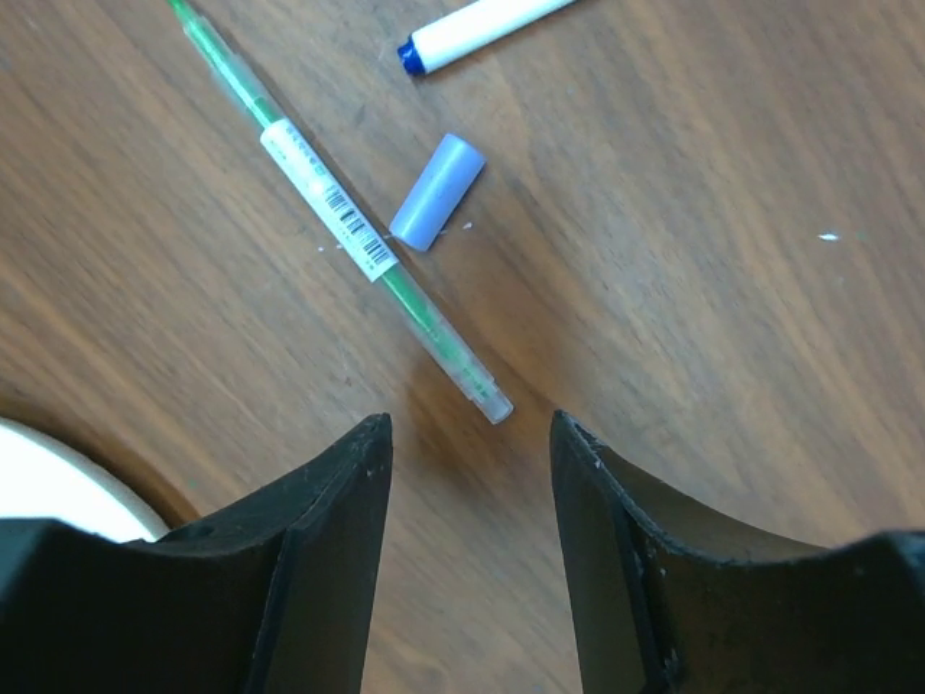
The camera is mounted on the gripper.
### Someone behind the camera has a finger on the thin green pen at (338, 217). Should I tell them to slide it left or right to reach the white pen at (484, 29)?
Right.

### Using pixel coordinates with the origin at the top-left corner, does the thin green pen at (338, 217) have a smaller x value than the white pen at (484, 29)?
Yes.

